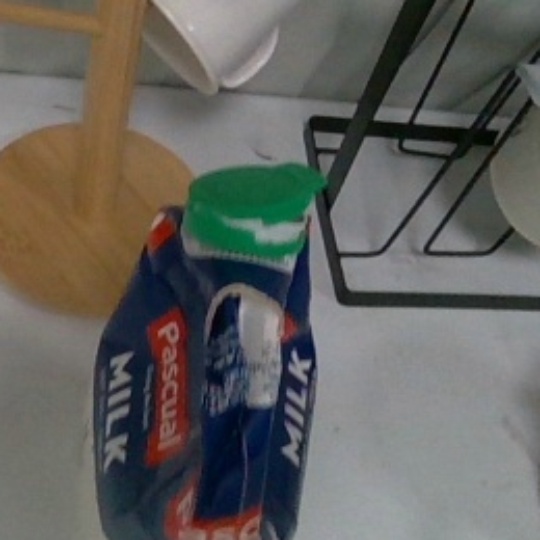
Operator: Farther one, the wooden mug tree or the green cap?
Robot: wooden mug tree
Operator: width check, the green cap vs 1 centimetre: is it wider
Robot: Yes
